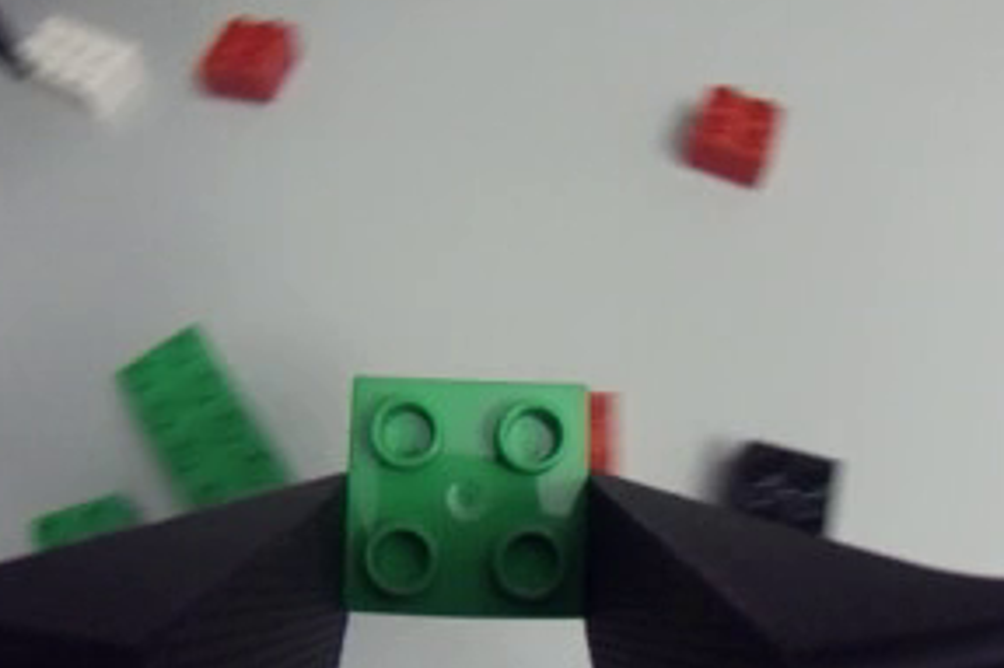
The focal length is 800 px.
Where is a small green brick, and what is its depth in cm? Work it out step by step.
Pixel: (467, 473)
Endpoints: (461, 613), (473, 382)
Apparent span = √((473 - 461)² + (613 - 382)²) = 231 px
Real span ≈ 3.2 cm
Depth = focal length × real span / apparent span = 800 × 3.2 / 231 = 11.1 cm
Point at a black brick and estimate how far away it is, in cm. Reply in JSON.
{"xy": [778, 484], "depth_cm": 21.5}
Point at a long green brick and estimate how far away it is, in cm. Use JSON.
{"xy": [201, 414], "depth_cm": 22.6}
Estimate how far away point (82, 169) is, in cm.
30.3
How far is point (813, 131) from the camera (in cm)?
31.6
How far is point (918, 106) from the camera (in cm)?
32.8
